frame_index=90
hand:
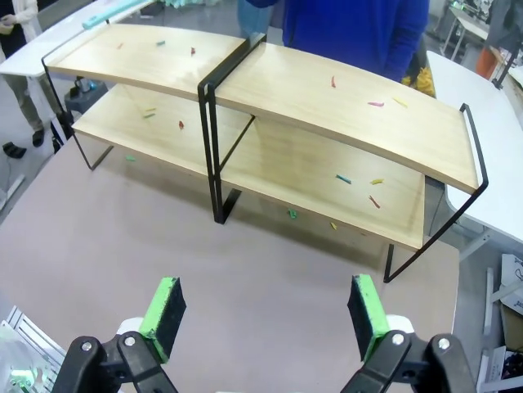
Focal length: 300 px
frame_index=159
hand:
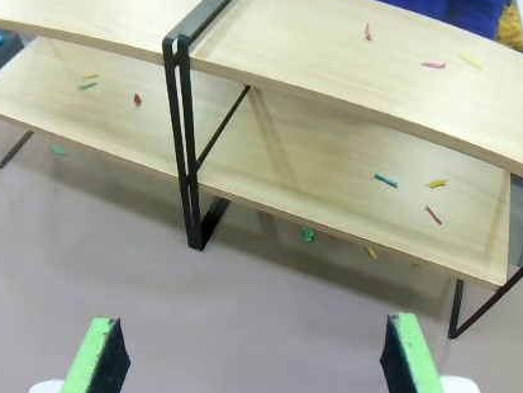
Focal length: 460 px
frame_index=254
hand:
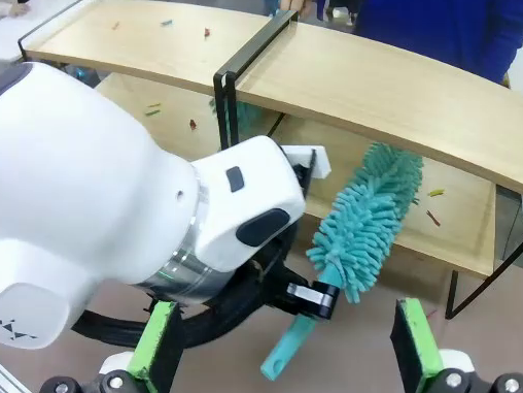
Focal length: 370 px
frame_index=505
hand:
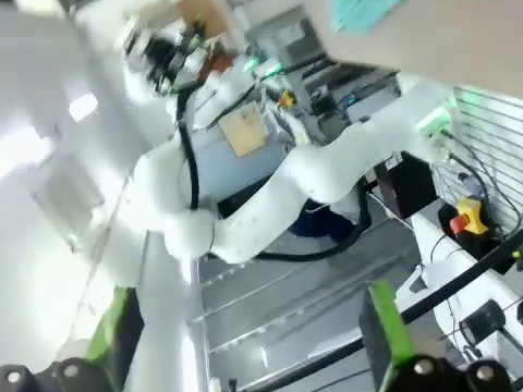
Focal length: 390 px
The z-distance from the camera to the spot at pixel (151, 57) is 747 mm.
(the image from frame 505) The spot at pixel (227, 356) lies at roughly 4058 mm from the camera.
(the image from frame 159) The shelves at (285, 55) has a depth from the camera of 403 mm.
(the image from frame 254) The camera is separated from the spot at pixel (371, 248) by 404 mm.
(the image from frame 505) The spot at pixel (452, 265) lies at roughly 956 mm from the camera.
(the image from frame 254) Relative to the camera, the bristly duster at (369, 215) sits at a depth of 424 mm.
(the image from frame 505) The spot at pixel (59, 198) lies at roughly 2395 mm from the camera.
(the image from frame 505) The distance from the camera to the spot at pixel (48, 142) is 2610 mm.
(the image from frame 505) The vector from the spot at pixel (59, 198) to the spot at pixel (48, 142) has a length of 526 mm.
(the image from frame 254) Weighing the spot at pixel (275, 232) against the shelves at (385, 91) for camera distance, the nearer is the spot at pixel (275, 232).
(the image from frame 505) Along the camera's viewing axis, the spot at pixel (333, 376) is 3211 mm out.
